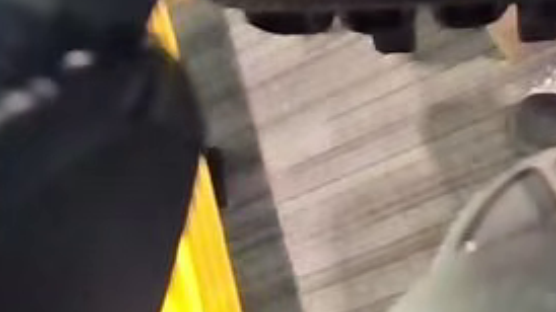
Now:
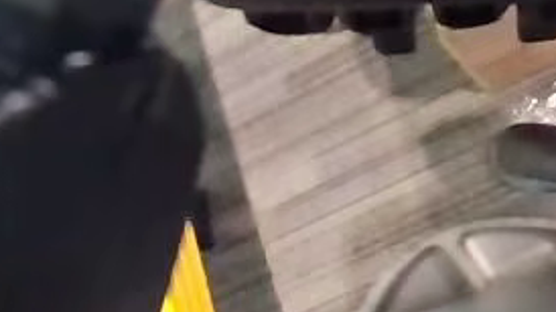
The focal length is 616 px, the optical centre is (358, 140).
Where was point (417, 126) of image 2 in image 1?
[433, 93]
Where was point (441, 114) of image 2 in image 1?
[459, 81]
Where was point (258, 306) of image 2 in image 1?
[270, 265]
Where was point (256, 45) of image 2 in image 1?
hidden
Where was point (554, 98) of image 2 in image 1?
out of view
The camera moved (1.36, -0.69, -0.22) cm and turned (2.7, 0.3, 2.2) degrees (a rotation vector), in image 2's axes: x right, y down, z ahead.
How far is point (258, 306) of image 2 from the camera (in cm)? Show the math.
Match in image 1: (270, 265)
Lens distortion: small
With the camera's turn undone = (270, 265) rotated by (-2.7, -0.3, -2.2) degrees = (271, 299)
Disparity in x = 271 − 258 = 13 px
Pixels from centre = 271 − 358 = -87 px
Depth = (focal length × move right − pixels from centre × move ahead) / disparity = (616 × 1.36 − (-87) × (-0.22)) / 13 = (837.76 − 19.14) / 13 = 818.62 / 13 = 63.0 cm
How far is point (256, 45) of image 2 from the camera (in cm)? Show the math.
Match in image 1: hidden, so can't triangulate
Depth by eye ≈ 66.6 cm
